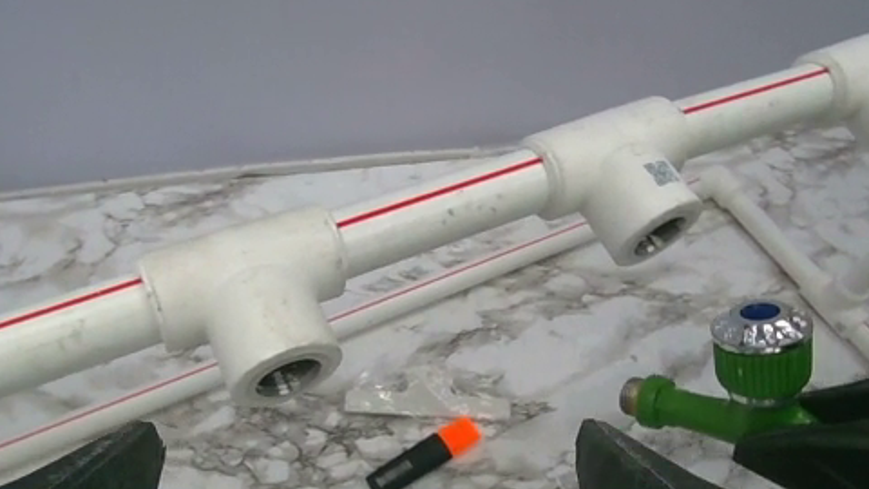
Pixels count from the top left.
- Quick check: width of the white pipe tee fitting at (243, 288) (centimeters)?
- 6.1 cm.
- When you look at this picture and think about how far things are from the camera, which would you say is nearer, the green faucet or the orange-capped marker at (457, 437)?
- The green faucet.
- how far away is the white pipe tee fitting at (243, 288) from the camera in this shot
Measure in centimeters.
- 22.0 cm.
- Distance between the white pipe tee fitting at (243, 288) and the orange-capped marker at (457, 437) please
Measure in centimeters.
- 41.8 cm.
